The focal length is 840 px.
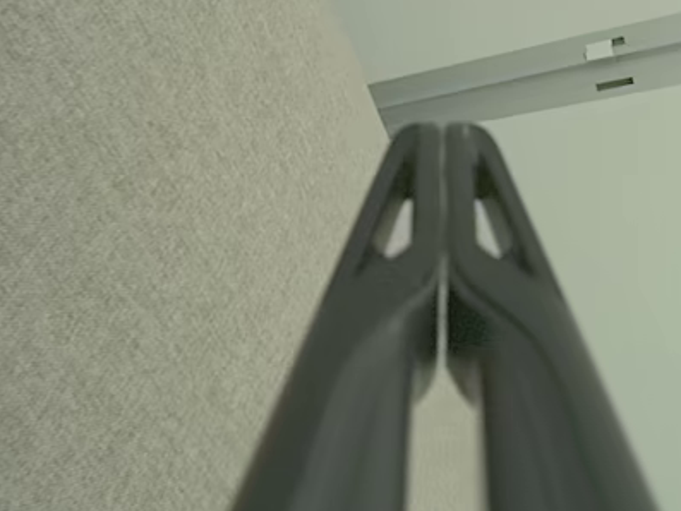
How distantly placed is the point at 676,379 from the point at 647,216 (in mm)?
236

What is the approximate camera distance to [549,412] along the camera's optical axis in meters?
0.067

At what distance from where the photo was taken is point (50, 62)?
0.215m

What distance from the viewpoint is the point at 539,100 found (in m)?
0.771

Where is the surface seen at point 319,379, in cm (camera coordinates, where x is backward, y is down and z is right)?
(-7.2, 1.0, -0.1)

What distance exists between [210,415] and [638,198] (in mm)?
659

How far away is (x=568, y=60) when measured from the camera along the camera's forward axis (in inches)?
28.88

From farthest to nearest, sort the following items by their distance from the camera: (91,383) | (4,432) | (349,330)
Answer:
(91,383), (4,432), (349,330)

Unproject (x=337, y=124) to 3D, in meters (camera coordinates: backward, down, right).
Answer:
(-0.389, -0.062, -0.001)

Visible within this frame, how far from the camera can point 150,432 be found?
23.9 centimetres

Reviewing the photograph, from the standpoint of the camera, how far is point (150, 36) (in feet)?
0.839

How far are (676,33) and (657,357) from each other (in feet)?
1.324

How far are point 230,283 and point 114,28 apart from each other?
0.091m

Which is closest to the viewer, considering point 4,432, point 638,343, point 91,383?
point 4,432

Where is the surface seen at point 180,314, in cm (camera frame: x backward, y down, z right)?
(-25.5, 1.6, -4.6)

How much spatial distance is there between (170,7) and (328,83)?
0.129 metres

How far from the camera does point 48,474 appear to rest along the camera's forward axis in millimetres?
206

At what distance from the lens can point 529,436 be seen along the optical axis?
0.218ft

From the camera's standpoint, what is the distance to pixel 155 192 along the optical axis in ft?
0.820

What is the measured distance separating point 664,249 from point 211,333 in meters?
0.693

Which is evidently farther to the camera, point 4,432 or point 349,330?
point 4,432

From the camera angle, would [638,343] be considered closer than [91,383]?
No
